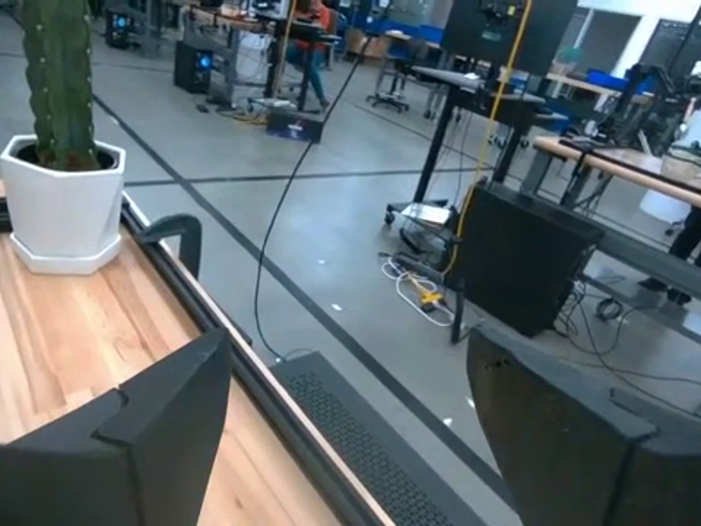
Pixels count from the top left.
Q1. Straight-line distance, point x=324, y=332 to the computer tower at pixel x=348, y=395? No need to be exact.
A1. 1.3m.

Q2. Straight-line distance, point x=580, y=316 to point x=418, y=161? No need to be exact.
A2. 2.6m.

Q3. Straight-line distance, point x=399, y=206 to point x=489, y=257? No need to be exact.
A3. 1.0m.

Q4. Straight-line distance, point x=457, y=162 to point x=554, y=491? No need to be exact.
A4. 4.7m.

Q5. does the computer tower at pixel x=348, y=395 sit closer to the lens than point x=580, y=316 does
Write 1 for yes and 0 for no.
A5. 1

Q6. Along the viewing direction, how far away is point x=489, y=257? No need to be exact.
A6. 2.4m.

